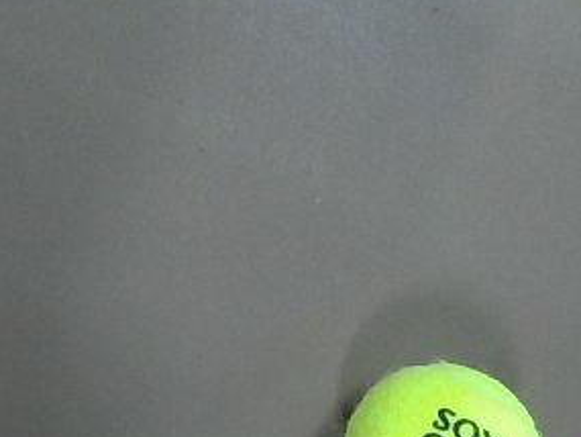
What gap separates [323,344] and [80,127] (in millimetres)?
123

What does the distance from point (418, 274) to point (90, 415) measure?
0.445 feet

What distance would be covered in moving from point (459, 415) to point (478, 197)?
9.6cm

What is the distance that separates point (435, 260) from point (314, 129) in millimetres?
68

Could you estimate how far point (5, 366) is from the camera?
1.122 feet

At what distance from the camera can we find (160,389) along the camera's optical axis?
351 mm

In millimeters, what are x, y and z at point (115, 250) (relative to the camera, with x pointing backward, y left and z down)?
(-349, 66, 12)

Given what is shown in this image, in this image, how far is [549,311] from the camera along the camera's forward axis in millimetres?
376

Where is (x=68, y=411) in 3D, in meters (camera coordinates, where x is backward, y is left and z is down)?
(-0.346, 0.083, 0.072)

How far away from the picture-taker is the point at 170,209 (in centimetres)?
35.3

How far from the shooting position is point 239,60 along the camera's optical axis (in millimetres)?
358

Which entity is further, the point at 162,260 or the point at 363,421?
the point at 162,260

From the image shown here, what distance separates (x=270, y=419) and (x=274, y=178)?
0.300 ft

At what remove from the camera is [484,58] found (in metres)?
0.373

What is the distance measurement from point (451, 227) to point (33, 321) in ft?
0.535

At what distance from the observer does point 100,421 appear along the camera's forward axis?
34.8 cm

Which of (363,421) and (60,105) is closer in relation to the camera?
(363,421)

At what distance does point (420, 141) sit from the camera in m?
0.369

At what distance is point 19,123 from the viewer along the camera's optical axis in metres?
0.344

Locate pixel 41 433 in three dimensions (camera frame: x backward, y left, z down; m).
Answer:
(-0.344, 0.093, 0.080)
